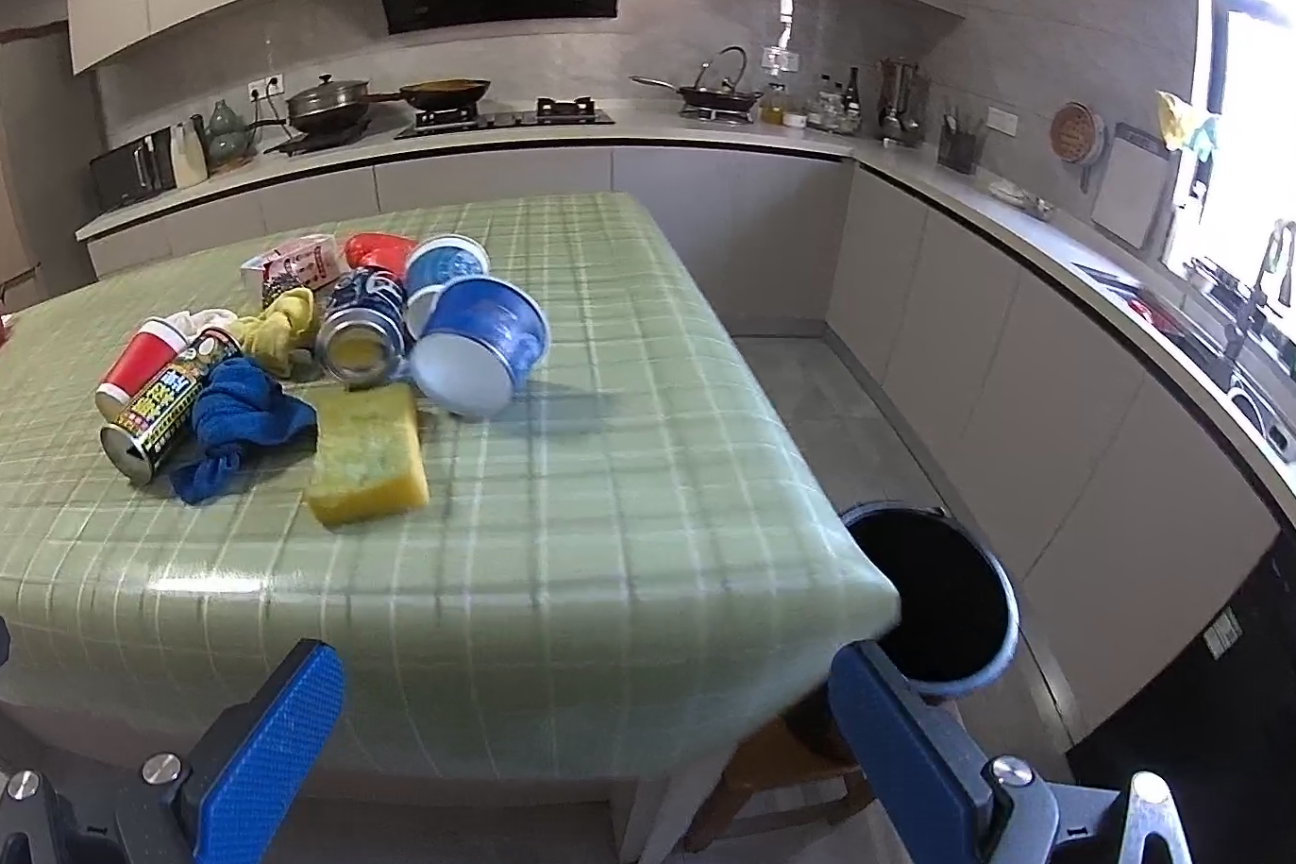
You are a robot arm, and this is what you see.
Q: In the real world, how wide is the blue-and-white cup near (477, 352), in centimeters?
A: Around 6.8 centimeters
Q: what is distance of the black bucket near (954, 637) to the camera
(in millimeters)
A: Around 545 millimeters
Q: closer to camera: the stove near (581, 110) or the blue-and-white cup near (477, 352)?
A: The blue-and-white cup
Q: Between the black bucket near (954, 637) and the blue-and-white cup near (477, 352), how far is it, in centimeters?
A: Around 59.1 centimeters
